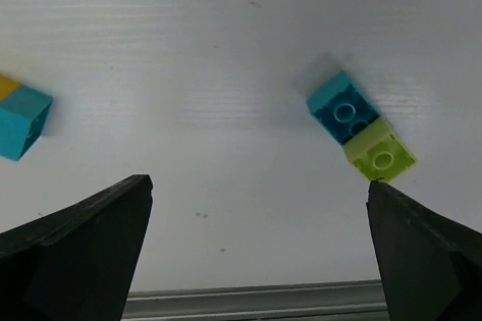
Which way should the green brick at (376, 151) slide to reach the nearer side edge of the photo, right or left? Right.
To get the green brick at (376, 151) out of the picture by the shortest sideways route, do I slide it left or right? Right.
